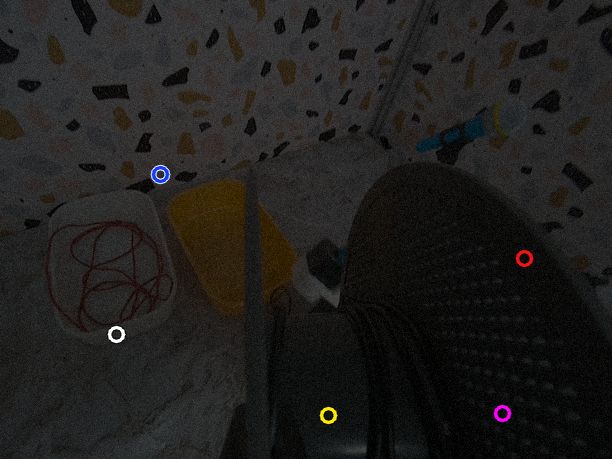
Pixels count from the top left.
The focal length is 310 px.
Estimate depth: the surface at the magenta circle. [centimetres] The depth is 8.2 centimetres.
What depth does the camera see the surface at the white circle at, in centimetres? Depth: 40.3 centimetres.
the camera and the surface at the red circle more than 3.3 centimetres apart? Yes
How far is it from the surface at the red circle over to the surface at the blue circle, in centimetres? I get 67.0 centimetres.
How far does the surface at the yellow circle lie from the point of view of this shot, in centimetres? That's 9.7 centimetres.
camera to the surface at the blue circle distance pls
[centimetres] I'd say 63.2 centimetres.
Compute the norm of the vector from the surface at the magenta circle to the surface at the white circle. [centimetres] Roughly 45.8 centimetres in a straight line.
